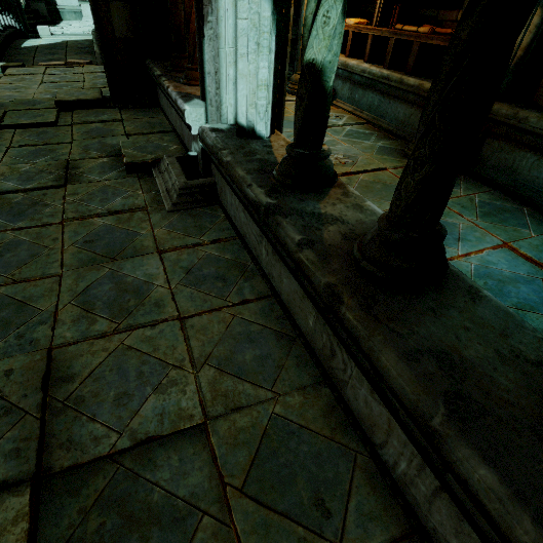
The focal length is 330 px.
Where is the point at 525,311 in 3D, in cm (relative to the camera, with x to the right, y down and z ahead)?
(194, 31, 265)

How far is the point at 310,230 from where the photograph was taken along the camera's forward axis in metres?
1.81

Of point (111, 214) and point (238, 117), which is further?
point (111, 214)

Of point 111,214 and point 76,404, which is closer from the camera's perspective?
point 76,404

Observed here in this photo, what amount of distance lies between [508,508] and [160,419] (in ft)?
4.87

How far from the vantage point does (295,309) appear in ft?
7.27

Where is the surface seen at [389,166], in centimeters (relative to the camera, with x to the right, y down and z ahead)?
(158, -141, 460)

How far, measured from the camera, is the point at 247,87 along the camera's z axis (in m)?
2.65

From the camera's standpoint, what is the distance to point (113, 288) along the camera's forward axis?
2418 millimetres

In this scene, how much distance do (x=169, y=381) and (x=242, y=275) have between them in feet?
3.46

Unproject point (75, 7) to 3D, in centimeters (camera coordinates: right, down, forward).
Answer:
(-1125, -1504, 1857)

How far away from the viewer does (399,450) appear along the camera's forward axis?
1.45 metres

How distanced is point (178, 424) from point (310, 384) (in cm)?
79

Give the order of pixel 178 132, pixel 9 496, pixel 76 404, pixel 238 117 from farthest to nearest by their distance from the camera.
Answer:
pixel 178 132, pixel 238 117, pixel 76 404, pixel 9 496

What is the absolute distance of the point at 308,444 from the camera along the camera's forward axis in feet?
5.49

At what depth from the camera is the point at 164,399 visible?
5.89ft

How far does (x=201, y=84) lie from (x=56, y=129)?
300cm

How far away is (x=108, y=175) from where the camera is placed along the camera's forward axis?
3939mm

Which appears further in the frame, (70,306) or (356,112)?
(356,112)

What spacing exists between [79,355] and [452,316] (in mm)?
2049

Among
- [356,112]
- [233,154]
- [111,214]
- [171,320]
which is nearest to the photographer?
[171,320]

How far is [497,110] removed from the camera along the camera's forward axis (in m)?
4.14

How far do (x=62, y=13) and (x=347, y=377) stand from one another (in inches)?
1019
